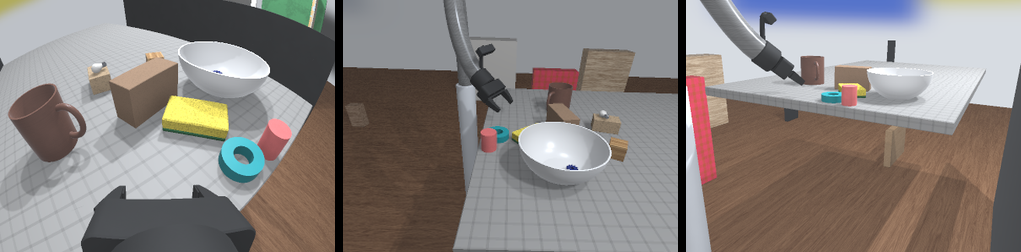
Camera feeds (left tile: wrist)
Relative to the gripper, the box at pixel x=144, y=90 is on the left.
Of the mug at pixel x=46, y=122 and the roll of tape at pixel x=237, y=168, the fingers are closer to the roll of tape.
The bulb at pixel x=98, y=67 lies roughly 12.0 inches from the fingertips.
